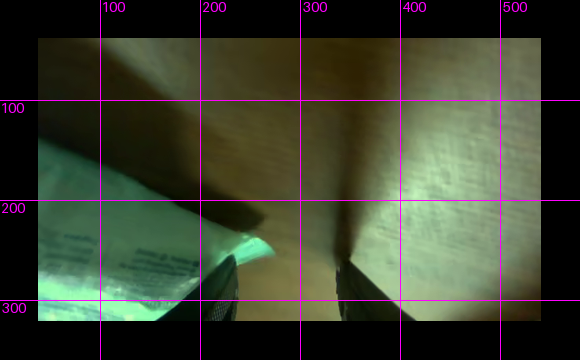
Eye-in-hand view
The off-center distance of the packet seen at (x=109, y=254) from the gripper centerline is 5.4 centimeters to the left.
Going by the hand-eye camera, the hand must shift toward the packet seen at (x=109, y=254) up.
